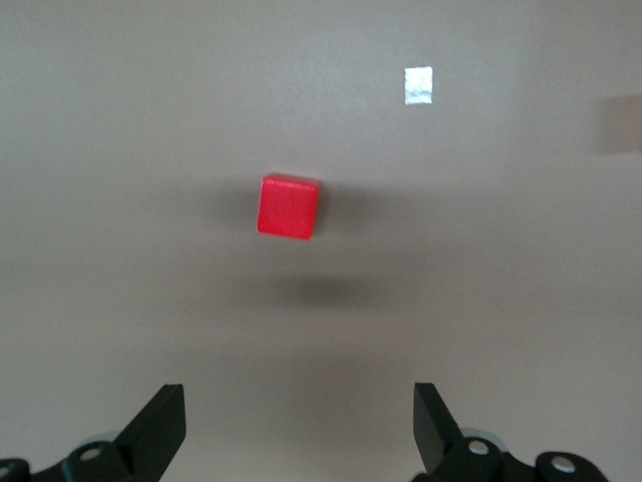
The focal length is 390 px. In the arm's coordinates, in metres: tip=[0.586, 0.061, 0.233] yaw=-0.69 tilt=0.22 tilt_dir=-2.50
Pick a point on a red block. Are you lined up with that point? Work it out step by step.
Red block: pixel (288, 201)
Going straight down, the gripper lands at: (325, 240)
Offset right in the image: about -0.029 m
Offset up in the image: about 0.046 m
Image right, in the arm's axes = (cos(yaw), sin(yaw)) = (cos(-0.69), sin(-0.69)) = (0.771, -0.637)
Image up, in the arm's axes = (-sin(yaw), cos(yaw)) = (0.637, 0.771)
Move = offset right * image right + offset up * image up = -0.029 * (0.771, -0.637) + 0.046 * (0.637, 0.771) = (0.007, 0.054) m
Goal = tip + move = (0.586, 0.061) + (0.007, 0.054) = (0.593, 0.115) m
Length of the move = sqrt(0.007^2 + 0.054^2) = 0.054 m
Lined up (within 0.02 m)? 0.054 >= 0.02, so no
